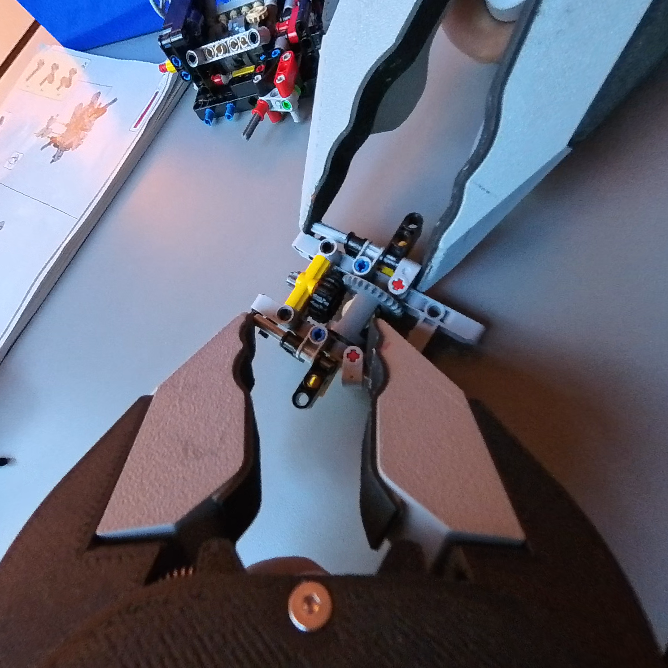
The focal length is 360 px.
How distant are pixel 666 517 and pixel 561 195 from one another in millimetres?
124

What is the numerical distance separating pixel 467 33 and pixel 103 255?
8.76 inches

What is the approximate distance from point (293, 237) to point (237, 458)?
0.141 metres

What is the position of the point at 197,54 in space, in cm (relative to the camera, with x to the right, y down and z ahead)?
(-7.9, -15.7, 21.0)

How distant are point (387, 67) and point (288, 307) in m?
0.086

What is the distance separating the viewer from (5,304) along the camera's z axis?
226 millimetres

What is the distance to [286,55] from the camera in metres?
0.201

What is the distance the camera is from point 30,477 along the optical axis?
0.595 ft

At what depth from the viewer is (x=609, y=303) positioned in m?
0.143

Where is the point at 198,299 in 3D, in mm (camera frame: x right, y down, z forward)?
(-75, -18, 194)

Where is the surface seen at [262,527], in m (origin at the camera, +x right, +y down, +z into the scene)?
(-0.031, 0.081, 0.145)

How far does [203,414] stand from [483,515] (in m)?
0.062

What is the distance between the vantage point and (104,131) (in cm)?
26.2

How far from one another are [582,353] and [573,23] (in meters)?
0.100

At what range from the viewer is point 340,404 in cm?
15.5

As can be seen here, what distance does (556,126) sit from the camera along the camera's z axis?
111 millimetres

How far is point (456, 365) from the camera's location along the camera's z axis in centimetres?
14.8

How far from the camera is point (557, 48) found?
0.344 feet

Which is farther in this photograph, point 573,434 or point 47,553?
point 573,434
